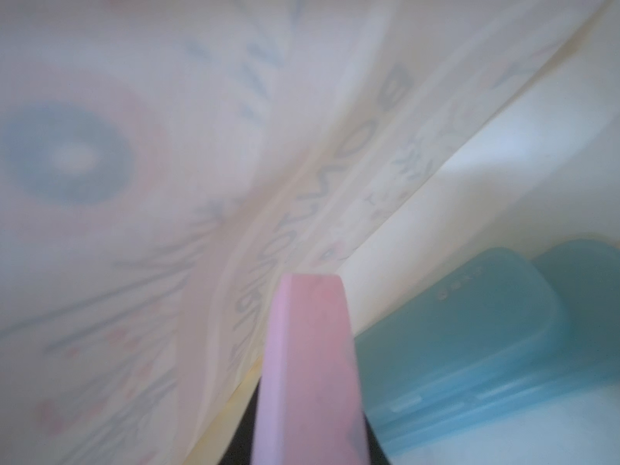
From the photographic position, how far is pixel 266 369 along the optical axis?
82 mm

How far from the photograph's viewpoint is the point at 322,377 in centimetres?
7.8

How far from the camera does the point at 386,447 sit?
0.198 meters

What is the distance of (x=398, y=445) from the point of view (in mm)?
195

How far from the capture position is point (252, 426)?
0.068m

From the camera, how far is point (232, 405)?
18.6 cm
